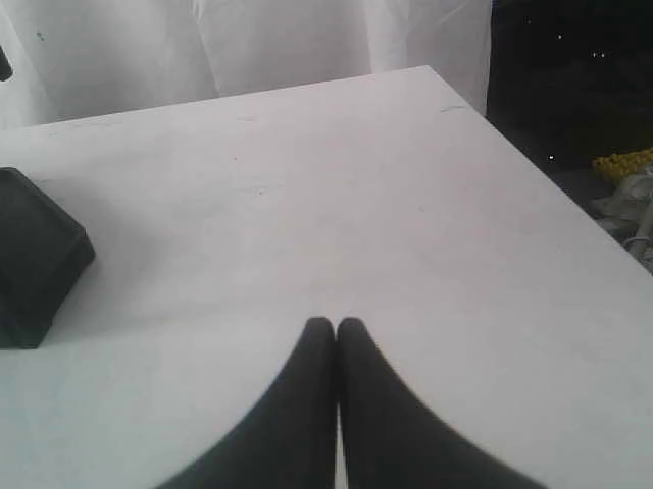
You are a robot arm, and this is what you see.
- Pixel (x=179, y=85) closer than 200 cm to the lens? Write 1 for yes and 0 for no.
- 1
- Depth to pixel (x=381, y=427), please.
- 7.1 cm.
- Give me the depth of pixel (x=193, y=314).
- 35.5 cm.
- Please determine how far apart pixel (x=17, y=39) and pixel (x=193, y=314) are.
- 54.1 cm.
